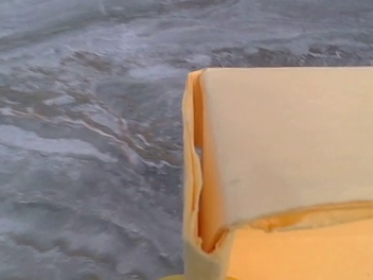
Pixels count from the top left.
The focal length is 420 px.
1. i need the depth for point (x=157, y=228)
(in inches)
7.1 in.
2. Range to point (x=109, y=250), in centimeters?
17.1 cm.
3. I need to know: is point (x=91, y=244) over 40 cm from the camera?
No.
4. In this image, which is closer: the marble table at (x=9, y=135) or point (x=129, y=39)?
The marble table at (x=9, y=135).
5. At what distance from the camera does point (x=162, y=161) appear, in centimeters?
20.9 cm.
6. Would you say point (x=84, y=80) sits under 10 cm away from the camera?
No.
